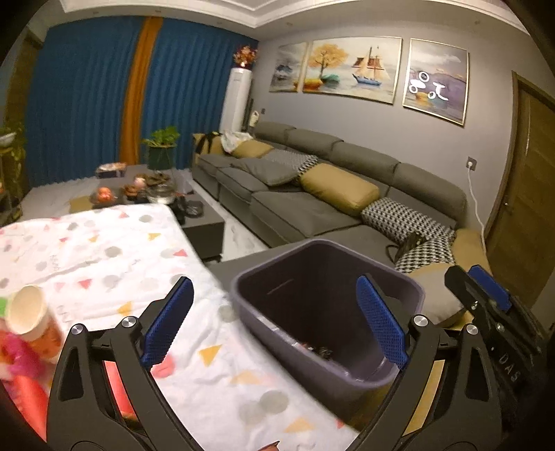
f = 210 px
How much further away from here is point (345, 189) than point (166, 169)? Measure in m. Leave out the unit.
0.40
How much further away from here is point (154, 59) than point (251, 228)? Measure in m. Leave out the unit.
0.26
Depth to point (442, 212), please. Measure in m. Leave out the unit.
1.21
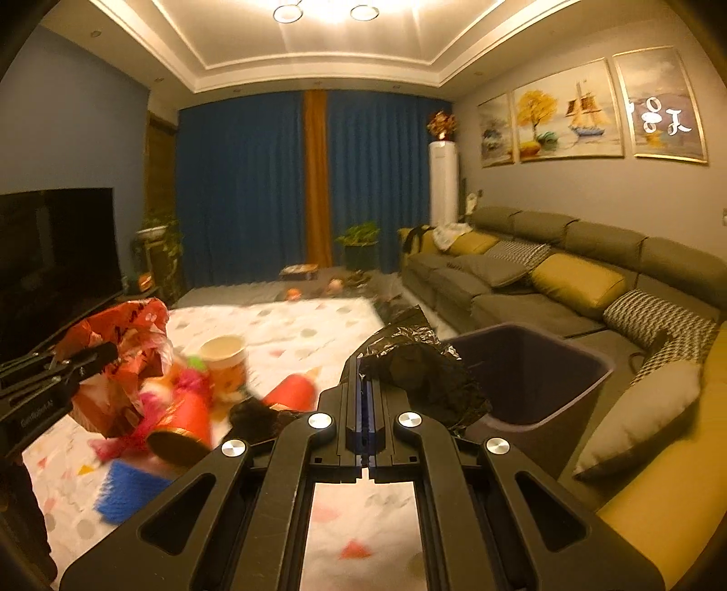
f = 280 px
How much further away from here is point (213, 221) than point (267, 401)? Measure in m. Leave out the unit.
2.74
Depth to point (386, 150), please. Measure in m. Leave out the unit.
3.19
